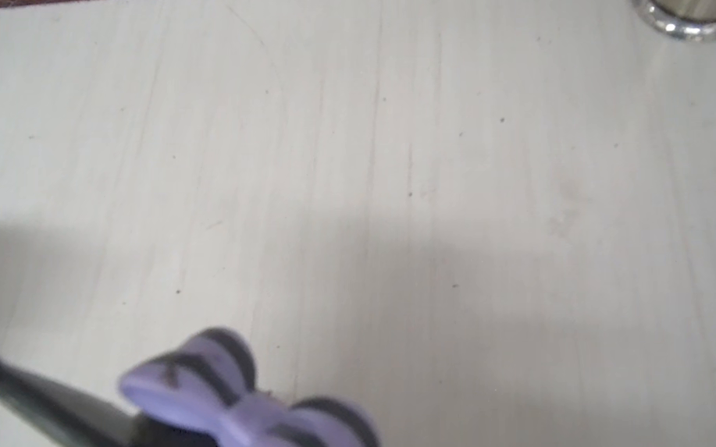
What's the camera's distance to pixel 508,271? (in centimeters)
12.3 cm.

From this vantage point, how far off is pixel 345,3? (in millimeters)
174 mm.

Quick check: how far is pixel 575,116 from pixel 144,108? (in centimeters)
12.1 cm.

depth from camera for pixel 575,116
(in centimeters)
14.2 cm.

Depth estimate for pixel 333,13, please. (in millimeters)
172 mm.

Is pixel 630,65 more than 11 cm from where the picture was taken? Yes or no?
Yes.

